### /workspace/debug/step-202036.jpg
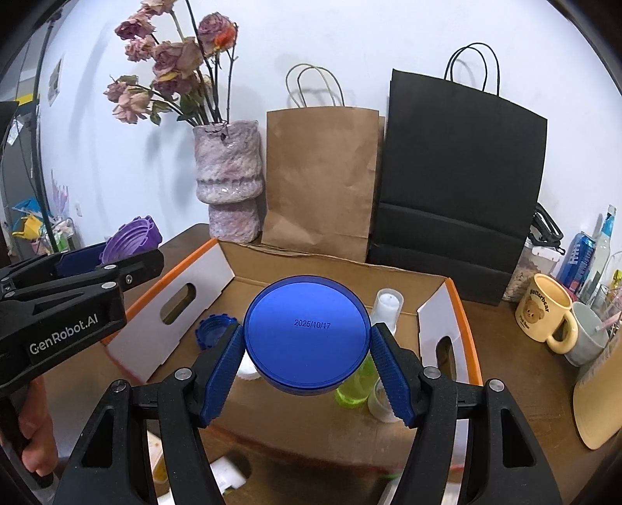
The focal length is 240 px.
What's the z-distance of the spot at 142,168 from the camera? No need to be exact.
0.57 m
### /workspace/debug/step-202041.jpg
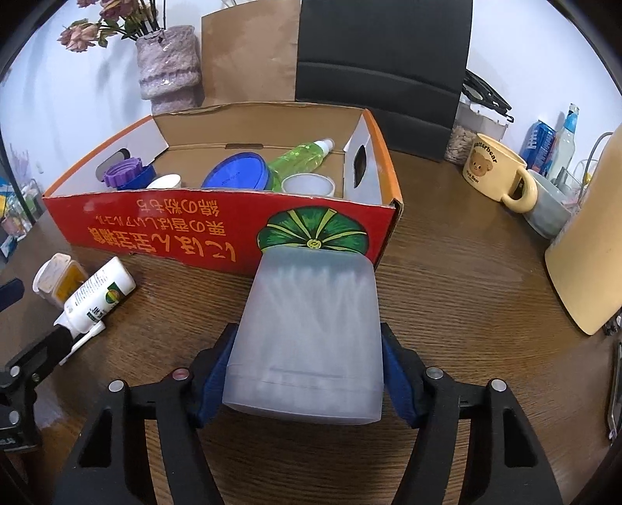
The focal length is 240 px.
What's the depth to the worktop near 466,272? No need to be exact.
0.17 m
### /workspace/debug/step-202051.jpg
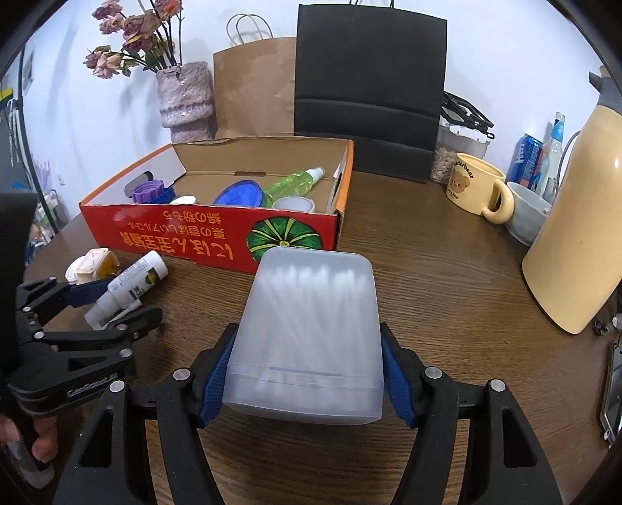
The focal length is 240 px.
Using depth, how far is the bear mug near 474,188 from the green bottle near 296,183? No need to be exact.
0.27 m
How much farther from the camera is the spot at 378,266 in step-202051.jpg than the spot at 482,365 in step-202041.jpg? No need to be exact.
0.10 m
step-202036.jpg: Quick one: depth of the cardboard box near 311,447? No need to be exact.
0.16 m
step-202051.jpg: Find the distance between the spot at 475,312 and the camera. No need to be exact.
0.18 m
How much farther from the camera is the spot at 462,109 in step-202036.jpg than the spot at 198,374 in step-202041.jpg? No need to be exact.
0.14 m
